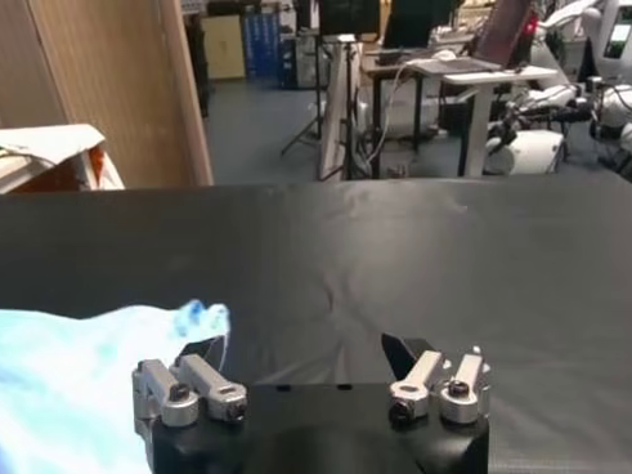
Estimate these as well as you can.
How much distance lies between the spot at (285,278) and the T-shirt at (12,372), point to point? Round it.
27 cm

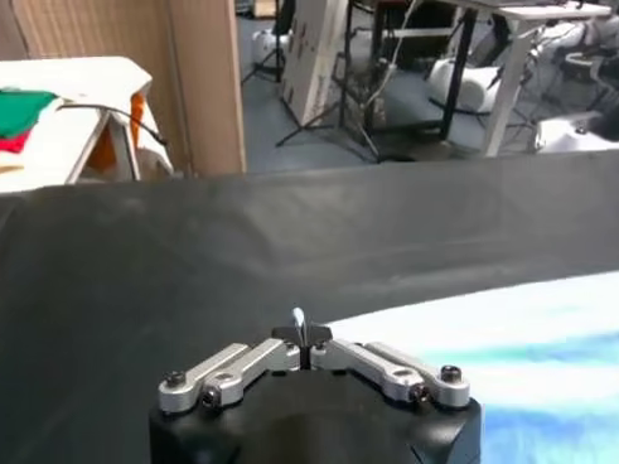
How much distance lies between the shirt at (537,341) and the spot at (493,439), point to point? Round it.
9 cm

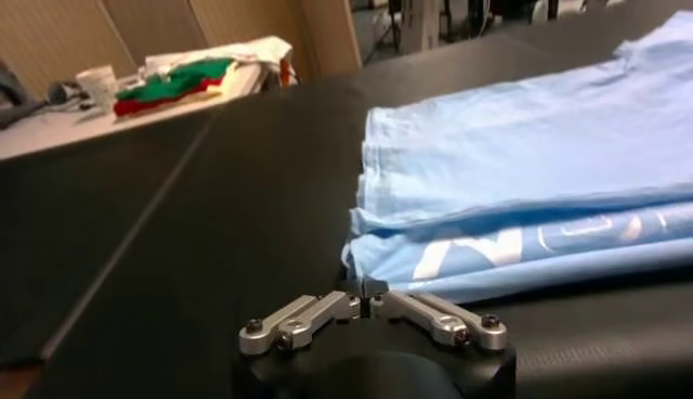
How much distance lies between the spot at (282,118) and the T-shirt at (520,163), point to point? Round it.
36 cm

